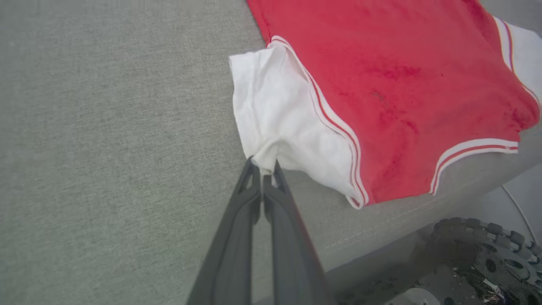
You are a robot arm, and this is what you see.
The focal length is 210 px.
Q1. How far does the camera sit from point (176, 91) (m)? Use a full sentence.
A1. In this image, the depth of point (176, 91) is roughly 0.172 m.

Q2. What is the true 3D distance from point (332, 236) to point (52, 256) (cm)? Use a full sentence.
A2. A string stretched from point (332, 236) to point (52, 256) would measure 19.9 cm.

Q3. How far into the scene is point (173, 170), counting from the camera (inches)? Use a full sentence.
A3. Relative to the camera, point (173, 170) sits at a depth of 6.1 in.

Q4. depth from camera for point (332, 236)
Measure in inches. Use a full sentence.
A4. Point (332, 236) is at a depth of 6.4 in.

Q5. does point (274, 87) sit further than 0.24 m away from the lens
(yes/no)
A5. no

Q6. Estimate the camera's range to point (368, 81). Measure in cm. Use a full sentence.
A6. Seen from the camera, point (368, 81) lies at a depth of 20.5 cm.

